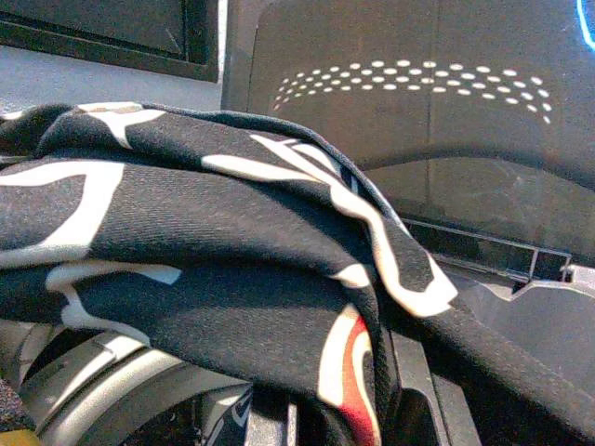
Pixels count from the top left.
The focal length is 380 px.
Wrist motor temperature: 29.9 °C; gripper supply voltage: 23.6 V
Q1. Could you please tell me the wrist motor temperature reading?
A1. 29.9 °C

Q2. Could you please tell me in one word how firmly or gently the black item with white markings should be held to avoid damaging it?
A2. Gently

Q3. Is pixel <163, 92> nearer to the point the photo was taken from than the cloth at <185, 242>?
A3. no

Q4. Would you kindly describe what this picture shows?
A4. A black piece of fabric with white and red markings hangs bunched up in the foreground, in front of a grey panel with rows of pale dots and some curved, light-coloured surfaces below.

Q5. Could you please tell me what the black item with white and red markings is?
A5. A piece of cloth

Q6. what depth is pixel <350, 184> at
Use m. No need to be exact.
A6. roughly 0.09 m

